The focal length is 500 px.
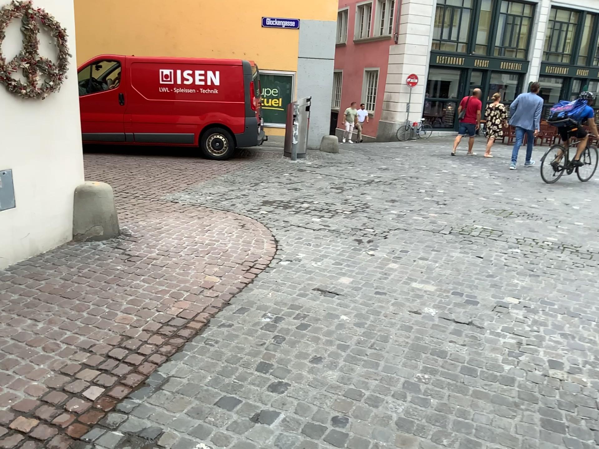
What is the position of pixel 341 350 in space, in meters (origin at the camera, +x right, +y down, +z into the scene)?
(0.27, 0.72, 2.85)

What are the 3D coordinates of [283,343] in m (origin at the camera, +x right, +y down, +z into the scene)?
(-0.07, 0.70, 2.92)

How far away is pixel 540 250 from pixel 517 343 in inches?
84.8

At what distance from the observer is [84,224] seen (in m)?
4.37

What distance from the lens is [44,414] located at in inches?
88.2

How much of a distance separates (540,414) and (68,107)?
4.01 metres

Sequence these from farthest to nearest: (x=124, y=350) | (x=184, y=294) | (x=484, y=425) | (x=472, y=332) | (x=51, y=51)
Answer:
(x=51, y=51) > (x=184, y=294) > (x=472, y=332) > (x=124, y=350) > (x=484, y=425)

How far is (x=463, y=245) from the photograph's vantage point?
484 cm

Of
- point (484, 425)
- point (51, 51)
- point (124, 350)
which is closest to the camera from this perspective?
point (484, 425)

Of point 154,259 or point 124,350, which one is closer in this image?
point 124,350

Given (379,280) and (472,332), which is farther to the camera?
(379,280)

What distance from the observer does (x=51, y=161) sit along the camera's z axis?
13.3 ft

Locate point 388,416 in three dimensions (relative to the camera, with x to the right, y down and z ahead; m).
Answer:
(0.43, 0.88, 2.29)

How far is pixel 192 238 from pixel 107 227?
75 cm

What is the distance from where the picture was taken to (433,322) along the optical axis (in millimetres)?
3205

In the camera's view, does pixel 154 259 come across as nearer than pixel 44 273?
No

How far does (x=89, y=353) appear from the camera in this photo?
8.96 ft

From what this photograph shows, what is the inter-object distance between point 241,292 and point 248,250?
3.04ft

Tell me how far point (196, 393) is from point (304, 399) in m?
0.53

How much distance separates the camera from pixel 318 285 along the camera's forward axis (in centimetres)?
380

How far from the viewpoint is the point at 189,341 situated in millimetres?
2941

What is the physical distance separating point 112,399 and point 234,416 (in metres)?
0.60

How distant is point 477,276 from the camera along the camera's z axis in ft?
13.3
